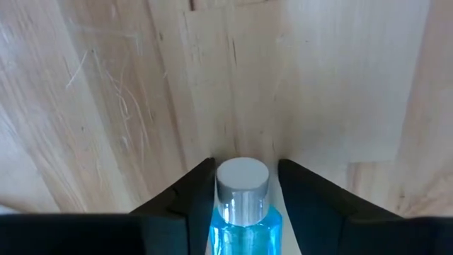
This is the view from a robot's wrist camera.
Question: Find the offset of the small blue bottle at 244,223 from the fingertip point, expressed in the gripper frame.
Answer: left by 0.3 centimeters, then down by 1.1 centimeters, then back by 2.4 centimeters

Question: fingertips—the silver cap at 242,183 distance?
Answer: 2.3 centimeters

